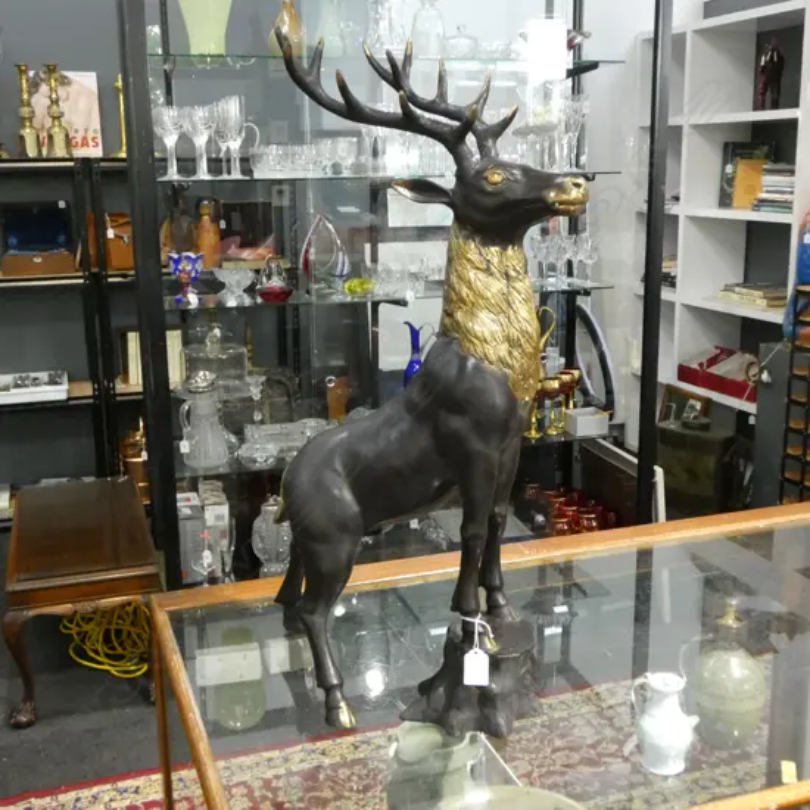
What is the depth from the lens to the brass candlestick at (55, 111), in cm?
333.6
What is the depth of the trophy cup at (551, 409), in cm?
366.8
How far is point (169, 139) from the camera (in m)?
2.909
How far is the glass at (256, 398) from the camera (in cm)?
352.0
